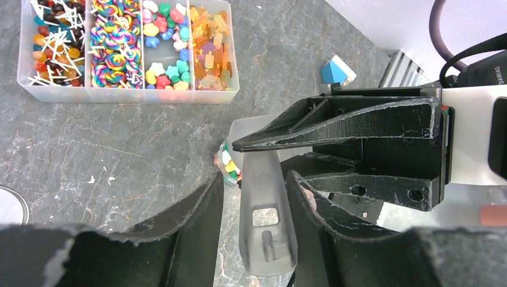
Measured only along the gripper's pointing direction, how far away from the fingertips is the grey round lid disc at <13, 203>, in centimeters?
It's 7.0 cm.
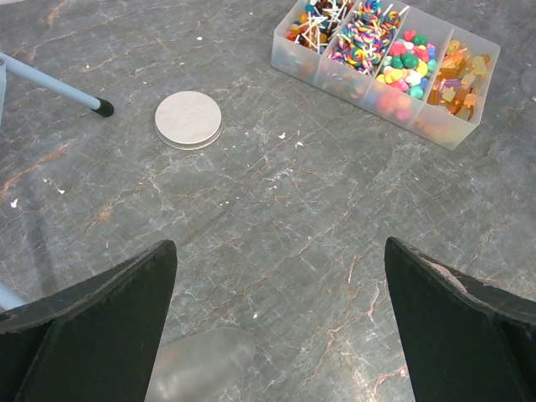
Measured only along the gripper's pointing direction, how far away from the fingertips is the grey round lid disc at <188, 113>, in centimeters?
It's 29.7 cm.
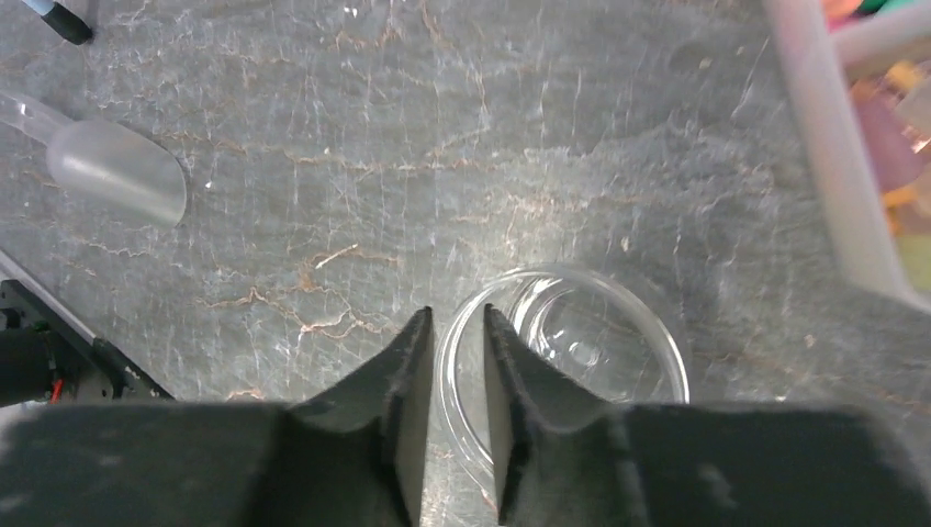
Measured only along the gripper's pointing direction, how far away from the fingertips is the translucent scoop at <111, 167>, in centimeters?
It's 18.1 cm.
